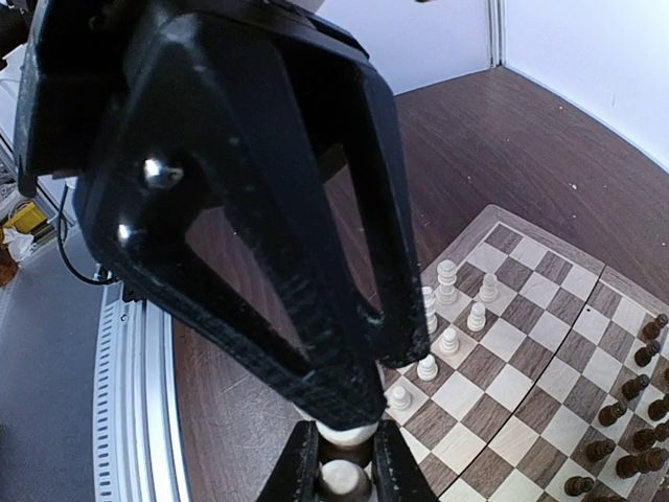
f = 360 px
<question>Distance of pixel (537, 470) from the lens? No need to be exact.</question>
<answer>191 millimeters</answer>
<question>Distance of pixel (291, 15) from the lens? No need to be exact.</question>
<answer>75 millimeters</answer>
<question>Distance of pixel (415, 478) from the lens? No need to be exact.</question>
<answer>61 millimeters</answer>
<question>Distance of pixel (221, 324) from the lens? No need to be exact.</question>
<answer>72 millimeters</answer>
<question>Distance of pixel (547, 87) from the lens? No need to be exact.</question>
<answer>552 millimeters</answer>
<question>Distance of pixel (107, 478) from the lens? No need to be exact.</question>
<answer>266 millimeters</answer>
